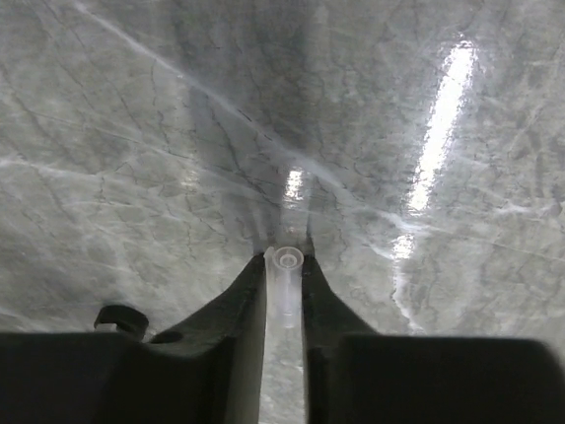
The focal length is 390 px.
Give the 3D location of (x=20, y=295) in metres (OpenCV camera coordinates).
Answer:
(-0.122, 0.039, 0.182)

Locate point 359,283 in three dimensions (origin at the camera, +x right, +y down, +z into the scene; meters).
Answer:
(0.031, 0.029, 0.154)

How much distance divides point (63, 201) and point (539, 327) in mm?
200

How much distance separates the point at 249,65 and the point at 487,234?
9.6 cm

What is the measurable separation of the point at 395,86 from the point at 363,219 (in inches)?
1.86

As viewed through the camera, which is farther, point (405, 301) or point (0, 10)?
point (405, 301)

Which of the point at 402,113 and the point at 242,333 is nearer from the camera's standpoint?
the point at 242,333

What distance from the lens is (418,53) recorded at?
92mm

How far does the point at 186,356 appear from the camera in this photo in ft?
0.145

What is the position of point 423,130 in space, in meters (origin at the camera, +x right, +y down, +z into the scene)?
(0.039, -0.022, 0.106)

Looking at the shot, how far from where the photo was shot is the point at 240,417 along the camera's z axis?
0.252 ft

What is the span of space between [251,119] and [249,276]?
4.7cm

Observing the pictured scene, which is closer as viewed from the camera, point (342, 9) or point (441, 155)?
point (342, 9)

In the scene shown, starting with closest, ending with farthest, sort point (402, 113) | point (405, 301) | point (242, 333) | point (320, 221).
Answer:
point (242, 333)
point (402, 113)
point (320, 221)
point (405, 301)

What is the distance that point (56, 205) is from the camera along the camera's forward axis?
0.139 metres

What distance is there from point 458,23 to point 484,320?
130 mm

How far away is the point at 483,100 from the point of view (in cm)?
9.8

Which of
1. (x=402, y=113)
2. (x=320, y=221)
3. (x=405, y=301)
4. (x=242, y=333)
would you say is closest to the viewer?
(x=242, y=333)

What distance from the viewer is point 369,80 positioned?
0.097m

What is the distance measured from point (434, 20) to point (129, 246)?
0.126 m

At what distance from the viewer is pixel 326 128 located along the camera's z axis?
0.108 m

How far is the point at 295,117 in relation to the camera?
0.350ft

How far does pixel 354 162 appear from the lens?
0.376ft
